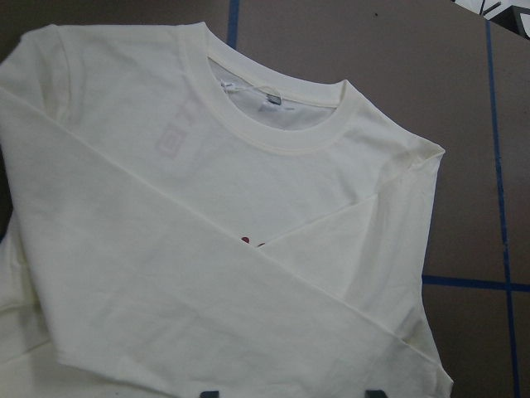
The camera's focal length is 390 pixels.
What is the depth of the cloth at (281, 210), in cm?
37.4
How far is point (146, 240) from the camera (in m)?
0.319
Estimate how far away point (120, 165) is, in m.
0.321
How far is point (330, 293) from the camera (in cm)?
37.7
